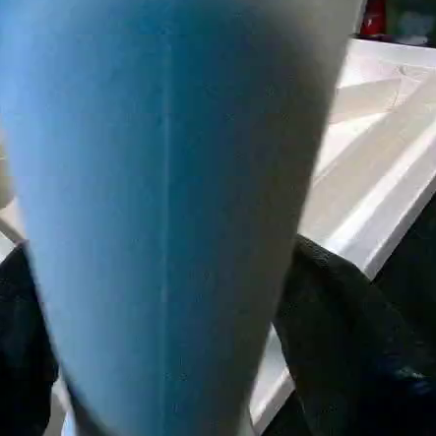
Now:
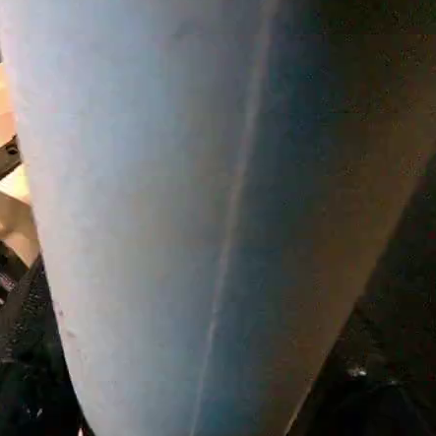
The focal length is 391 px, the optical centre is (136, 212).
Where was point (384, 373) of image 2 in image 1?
on the gripper
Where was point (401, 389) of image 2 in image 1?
on the gripper
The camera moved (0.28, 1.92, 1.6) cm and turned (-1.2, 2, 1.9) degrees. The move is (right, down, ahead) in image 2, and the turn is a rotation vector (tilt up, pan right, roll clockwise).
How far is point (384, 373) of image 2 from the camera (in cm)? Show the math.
Match in image 1: it moves with the camera, so can't triangulate
Estimated depth ≈ 6.8 cm
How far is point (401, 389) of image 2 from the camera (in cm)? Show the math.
Match in image 1: it moves with the camera, so can't triangulate
Estimated depth ≈ 6.5 cm
